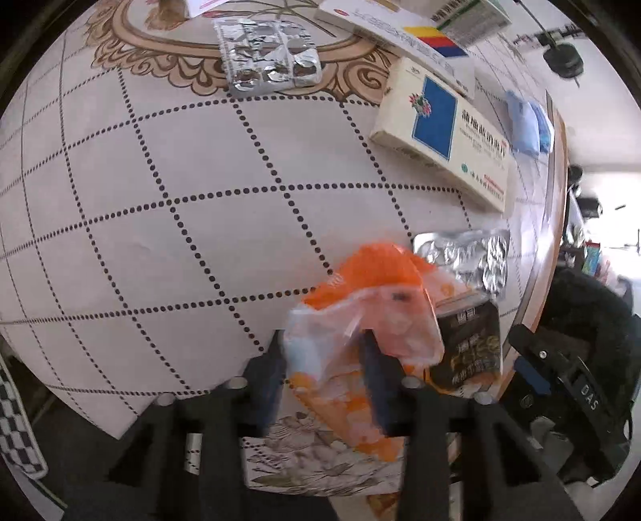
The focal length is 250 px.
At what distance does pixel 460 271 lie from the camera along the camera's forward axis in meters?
0.167

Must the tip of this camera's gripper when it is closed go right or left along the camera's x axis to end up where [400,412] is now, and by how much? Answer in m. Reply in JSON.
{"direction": "right", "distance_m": 0.025}

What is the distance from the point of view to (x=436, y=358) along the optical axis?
11.1 centimetres

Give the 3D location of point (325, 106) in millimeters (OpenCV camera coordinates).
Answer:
(2, -98, 122)

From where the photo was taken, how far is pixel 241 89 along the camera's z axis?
10.5cm

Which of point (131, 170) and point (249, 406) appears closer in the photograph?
point (249, 406)

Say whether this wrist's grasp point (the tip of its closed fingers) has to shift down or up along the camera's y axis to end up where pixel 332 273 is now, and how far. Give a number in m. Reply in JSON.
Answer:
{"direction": "up", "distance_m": 0.034}

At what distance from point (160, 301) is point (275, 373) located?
0.265 feet

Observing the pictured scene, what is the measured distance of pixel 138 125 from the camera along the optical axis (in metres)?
0.094

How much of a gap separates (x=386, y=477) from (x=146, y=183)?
336 mm

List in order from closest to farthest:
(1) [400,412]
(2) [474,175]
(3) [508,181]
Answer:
1. (1) [400,412]
2. (2) [474,175]
3. (3) [508,181]

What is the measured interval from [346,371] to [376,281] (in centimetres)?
4.6

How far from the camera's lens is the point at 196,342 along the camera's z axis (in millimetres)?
124

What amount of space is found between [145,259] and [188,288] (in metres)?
0.031

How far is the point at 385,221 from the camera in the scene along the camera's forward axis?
0.143 metres

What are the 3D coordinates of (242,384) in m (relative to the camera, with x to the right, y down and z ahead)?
(-0.028, 0.039, 0.076)

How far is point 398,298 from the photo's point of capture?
0.378 ft

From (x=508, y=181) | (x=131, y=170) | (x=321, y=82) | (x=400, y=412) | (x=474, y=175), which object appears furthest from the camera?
(x=508, y=181)

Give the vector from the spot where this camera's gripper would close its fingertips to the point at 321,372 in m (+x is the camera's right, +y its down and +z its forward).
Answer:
(0.000, 0.011, -0.025)

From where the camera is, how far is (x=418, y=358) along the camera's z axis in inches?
4.48

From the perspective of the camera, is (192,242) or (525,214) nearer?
(192,242)

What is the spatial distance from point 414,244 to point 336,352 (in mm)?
87

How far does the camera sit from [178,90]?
0.097 meters

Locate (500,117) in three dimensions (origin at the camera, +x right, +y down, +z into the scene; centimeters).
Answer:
(18.3, -15.8, 16.3)

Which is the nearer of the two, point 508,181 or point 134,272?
point 134,272

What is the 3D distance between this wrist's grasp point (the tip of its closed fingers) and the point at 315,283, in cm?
2.9

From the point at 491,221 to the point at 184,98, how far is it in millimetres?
244
